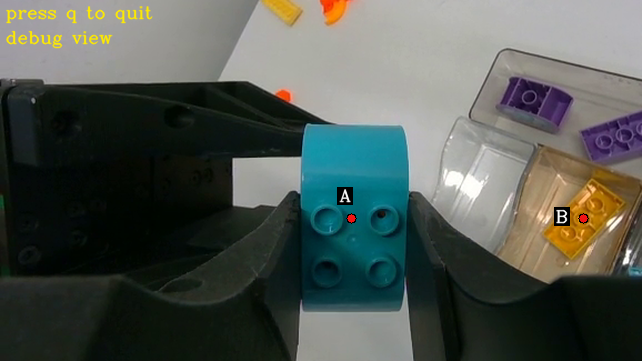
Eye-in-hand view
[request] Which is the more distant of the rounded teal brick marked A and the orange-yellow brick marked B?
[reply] orange-yellow brick
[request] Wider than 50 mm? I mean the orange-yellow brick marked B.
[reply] Nope
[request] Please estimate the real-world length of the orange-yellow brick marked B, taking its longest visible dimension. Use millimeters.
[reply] 66
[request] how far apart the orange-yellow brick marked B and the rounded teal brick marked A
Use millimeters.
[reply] 309
